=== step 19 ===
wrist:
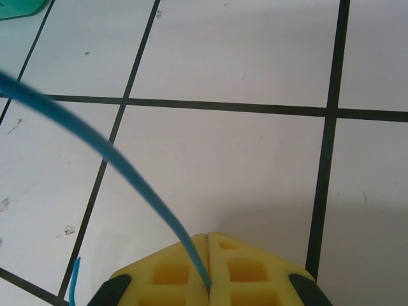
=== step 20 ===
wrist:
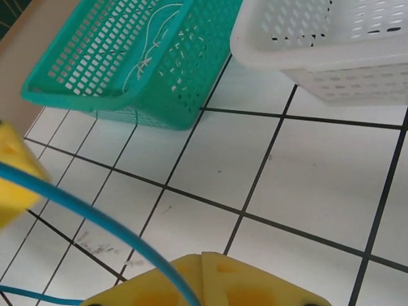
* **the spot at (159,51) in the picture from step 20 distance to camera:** 27 centimetres
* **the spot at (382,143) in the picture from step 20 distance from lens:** 24 centimetres
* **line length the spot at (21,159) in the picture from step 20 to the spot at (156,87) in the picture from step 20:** 18 centimetres
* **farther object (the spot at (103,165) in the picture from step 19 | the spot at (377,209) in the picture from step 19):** the spot at (103,165) in the picture from step 19
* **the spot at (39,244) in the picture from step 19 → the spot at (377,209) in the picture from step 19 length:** 15 centimetres
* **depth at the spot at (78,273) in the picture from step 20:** 35 centimetres
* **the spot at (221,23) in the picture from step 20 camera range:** 35 centimetres
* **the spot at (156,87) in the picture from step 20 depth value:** 29 centimetres
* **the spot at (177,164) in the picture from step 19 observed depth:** 11 centimetres
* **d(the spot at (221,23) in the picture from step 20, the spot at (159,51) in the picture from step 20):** 11 centimetres
